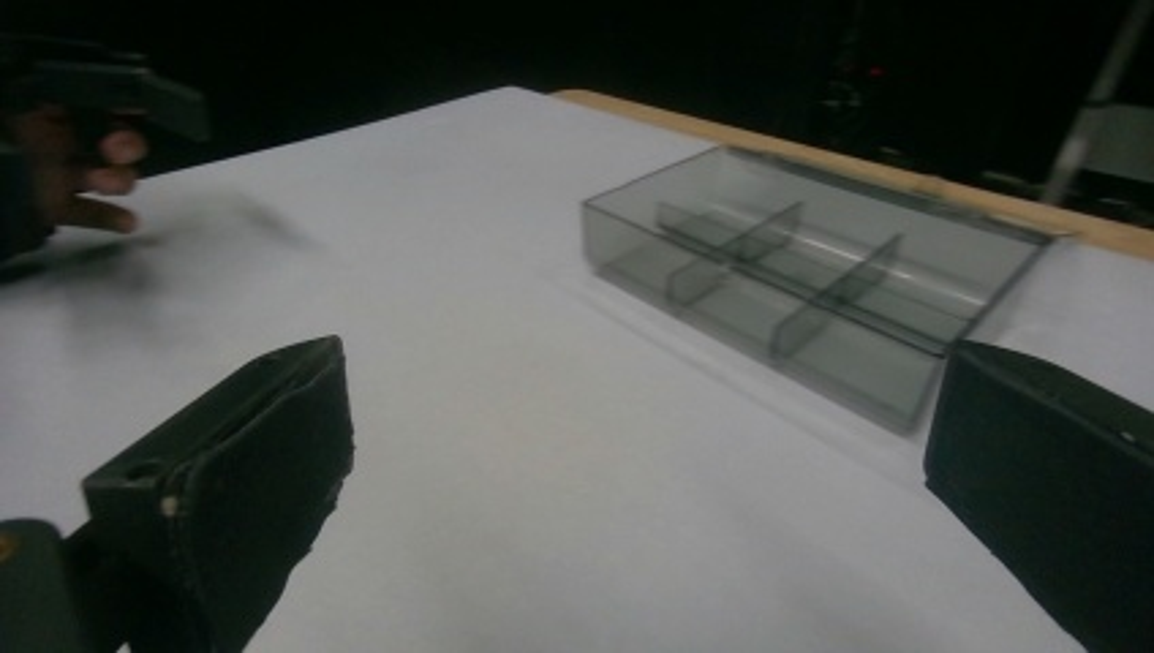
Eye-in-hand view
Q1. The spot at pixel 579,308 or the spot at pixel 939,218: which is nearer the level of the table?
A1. The spot at pixel 579,308.

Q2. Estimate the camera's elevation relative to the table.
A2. 17.7 centimeters.

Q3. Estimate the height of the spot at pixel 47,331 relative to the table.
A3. 0.0 centimeters.

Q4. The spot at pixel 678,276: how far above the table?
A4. 2.8 centimeters.

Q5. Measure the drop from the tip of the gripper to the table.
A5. 10.5 centimeters.

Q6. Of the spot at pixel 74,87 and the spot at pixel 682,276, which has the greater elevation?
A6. The spot at pixel 74,87.

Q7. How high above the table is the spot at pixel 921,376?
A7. 3.5 centimeters.

